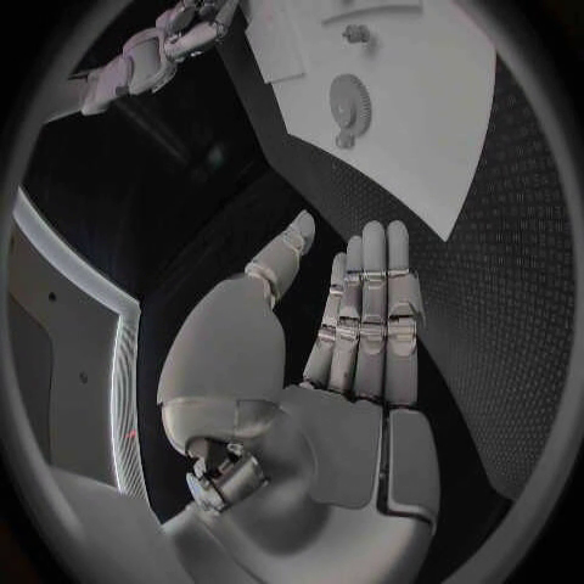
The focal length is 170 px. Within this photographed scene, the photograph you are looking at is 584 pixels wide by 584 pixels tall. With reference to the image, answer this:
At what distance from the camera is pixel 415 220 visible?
0.473 ft

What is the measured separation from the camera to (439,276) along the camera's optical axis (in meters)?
0.144

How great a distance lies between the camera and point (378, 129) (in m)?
0.113

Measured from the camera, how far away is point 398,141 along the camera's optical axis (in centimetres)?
10.3

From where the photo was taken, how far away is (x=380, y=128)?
0.365ft

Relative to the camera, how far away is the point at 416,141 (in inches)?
3.44

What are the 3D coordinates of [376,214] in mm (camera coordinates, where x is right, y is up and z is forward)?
(119, 90, 212)

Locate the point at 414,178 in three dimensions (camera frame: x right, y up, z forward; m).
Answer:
(0.108, 0.082, 0.112)

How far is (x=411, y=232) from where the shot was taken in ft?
0.524

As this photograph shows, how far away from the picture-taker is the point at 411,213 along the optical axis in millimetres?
145

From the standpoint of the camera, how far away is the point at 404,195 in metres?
0.135

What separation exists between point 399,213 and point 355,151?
79 millimetres

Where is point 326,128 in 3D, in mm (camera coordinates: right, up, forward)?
(46, 184, 186)
